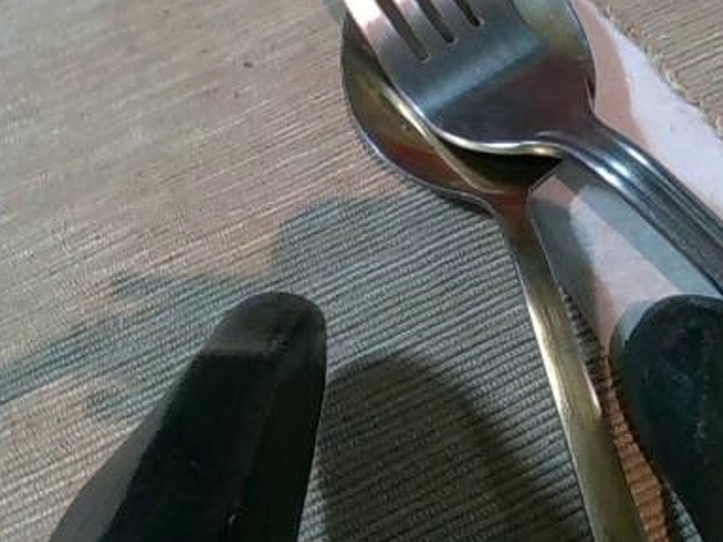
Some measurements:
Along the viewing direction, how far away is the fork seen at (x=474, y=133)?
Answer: approx. 4.7 in
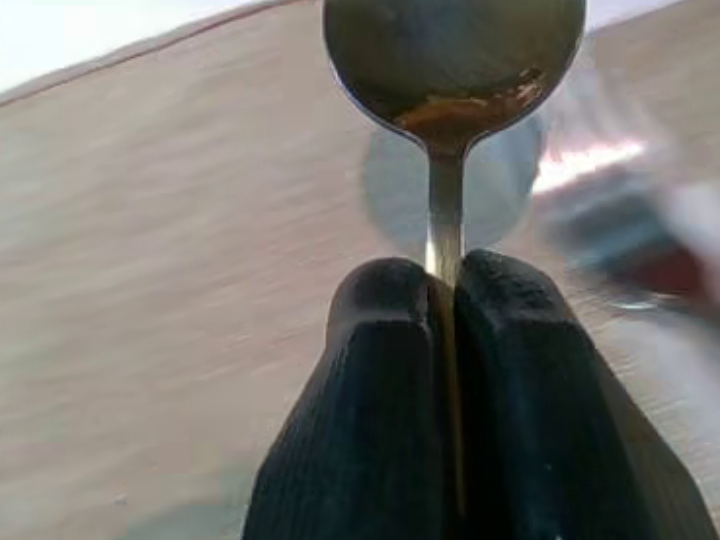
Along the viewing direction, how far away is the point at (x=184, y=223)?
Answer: approx. 8.2 in
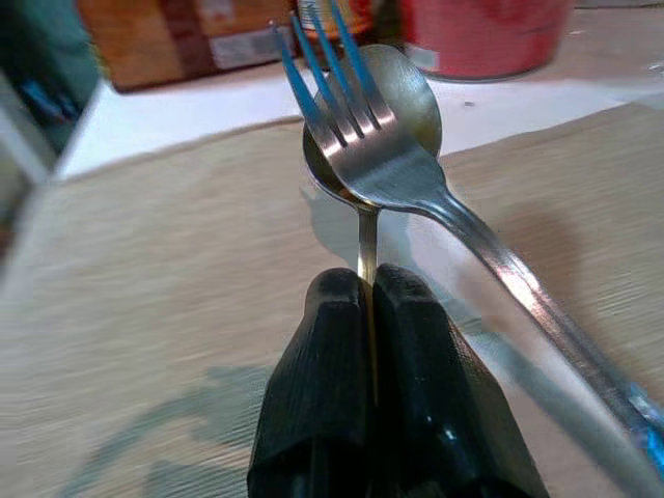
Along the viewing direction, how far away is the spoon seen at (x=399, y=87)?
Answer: approx. 5.4 in
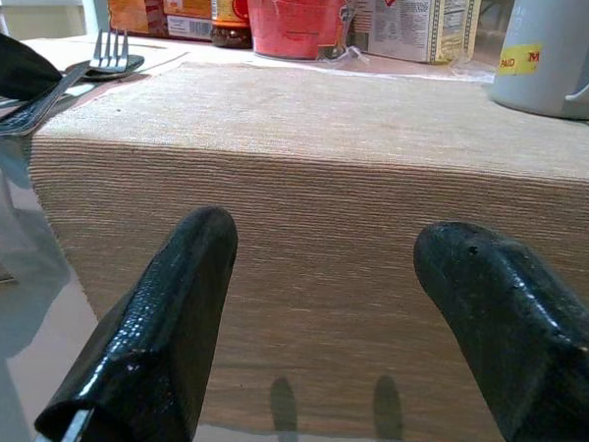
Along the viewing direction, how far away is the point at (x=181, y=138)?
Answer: approx. 6.9 in
